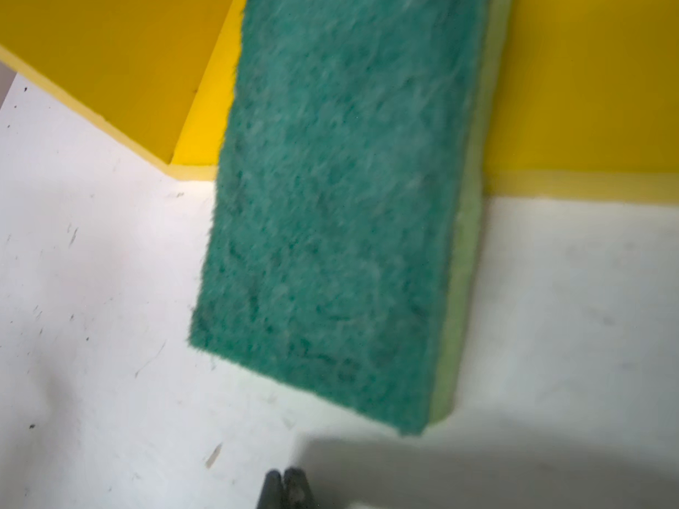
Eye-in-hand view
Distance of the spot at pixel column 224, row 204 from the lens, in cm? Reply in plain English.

The camera sees the spot at pixel column 224, row 204 at a depth of 10.4 centimeters.

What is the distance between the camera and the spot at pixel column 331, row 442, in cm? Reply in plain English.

From where the picture was taken, the spot at pixel column 331, row 442 is about 9.5 centimeters away.

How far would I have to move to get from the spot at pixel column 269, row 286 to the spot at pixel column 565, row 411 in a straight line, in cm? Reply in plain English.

As the crow flies, the spot at pixel column 269, row 286 to the spot at pixel column 565, row 411 is 6.6 centimeters.

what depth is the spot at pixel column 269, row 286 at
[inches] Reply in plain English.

In this image, the depth of the spot at pixel column 269, row 286 is roughly 3.5 inches.

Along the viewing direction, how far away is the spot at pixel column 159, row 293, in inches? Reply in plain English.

Along the camera's viewing axis, the spot at pixel column 159, row 293 is 5.7 inches out.

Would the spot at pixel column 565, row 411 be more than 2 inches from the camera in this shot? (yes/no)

yes

